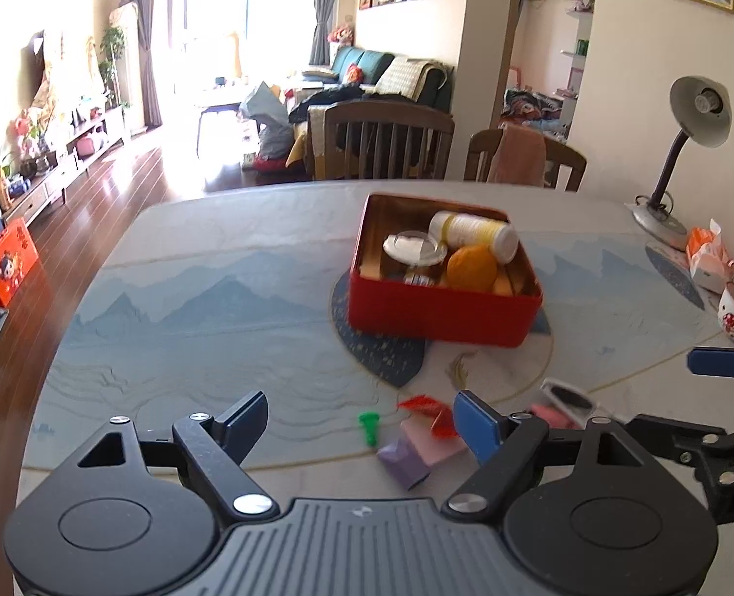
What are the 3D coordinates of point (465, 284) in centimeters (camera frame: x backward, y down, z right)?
(-35.9, -1.4, 9.9)

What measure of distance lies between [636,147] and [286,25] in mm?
4273

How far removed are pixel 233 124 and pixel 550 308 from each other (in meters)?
3.358

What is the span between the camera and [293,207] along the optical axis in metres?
0.529

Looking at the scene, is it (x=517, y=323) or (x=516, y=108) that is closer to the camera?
(x=517, y=323)

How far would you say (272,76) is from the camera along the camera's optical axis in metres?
3.862

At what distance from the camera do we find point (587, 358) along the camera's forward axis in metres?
0.342

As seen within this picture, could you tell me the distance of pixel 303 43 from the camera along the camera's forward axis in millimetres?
3670

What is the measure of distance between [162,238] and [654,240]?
92.1 centimetres

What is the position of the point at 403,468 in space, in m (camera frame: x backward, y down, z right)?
(-0.235, 0.119, 0.026)

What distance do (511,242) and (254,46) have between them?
4.658 metres

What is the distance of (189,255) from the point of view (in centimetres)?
42.5

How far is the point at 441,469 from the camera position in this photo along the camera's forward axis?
0.808ft

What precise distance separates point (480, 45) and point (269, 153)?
4.998 feet

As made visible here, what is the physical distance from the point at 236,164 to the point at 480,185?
2.555m

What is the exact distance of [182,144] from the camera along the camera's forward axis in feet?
10.350

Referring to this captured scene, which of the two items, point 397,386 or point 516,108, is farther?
point 516,108

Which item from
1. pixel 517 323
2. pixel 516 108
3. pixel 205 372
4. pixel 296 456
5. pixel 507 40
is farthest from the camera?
pixel 516 108

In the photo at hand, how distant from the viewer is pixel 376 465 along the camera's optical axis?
246 millimetres

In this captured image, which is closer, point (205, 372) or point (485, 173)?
point (205, 372)

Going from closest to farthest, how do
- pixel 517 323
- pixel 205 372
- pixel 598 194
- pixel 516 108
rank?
pixel 205 372 → pixel 517 323 → pixel 598 194 → pixel 516 108

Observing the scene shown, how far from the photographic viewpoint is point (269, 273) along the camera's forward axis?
40.7 centimetres

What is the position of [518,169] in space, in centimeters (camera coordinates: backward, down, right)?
(-103.4, -40.7, 47.7)
